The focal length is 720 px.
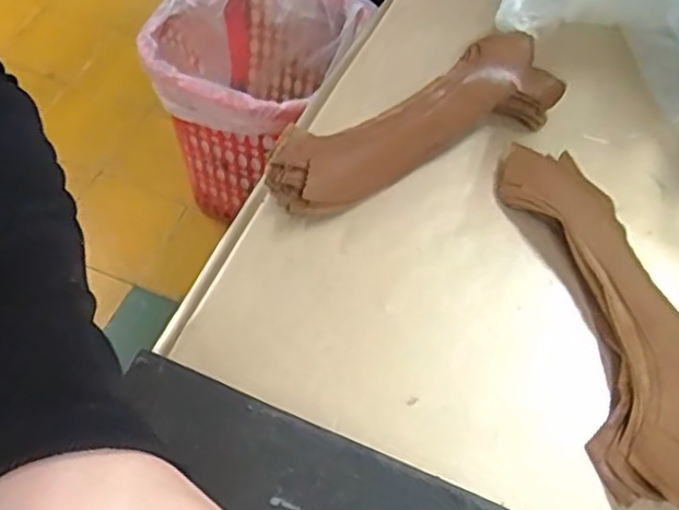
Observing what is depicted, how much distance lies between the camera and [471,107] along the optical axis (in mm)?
482

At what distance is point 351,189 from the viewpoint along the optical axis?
439mm

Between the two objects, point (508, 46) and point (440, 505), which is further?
point (508, 46)

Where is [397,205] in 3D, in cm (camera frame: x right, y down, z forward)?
(3.6, -3.1, 44.9)

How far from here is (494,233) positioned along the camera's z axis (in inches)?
17.53

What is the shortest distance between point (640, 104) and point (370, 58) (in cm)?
20.5

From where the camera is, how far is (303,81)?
4.137ft

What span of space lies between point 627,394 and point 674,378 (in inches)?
0.93

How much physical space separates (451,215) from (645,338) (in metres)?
0.130

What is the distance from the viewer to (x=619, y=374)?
387mm

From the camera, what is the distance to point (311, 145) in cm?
44.3

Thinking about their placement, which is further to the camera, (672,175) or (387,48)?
(387,48)

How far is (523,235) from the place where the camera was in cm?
44.3

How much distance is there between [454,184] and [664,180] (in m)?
0.134

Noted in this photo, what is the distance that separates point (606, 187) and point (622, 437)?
173 mm

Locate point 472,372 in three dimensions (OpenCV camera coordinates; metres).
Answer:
(0.071, 0.063, 0.389)

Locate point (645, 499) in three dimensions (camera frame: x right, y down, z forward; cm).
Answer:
(14.3, 11.5, 34.8)

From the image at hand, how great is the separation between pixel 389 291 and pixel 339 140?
0.100 m

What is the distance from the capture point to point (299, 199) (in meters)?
0.435

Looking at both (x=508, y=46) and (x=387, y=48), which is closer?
(x=508, y=46)

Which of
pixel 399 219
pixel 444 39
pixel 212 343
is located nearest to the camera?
pixel 212 343

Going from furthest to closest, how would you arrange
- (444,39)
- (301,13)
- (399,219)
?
(301,13) → (444,39) → (399,219)

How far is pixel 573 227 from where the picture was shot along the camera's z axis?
1.409ft
